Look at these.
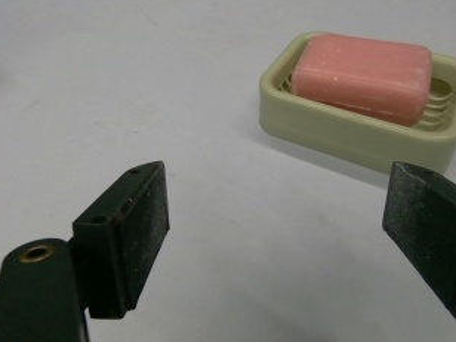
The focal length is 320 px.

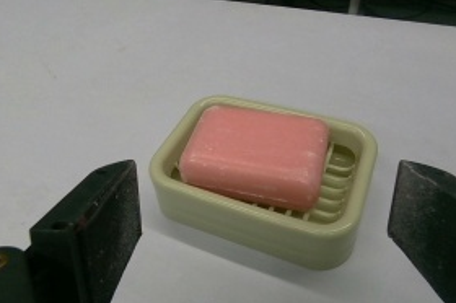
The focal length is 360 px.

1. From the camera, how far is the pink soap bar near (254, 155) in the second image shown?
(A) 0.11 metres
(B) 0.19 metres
B
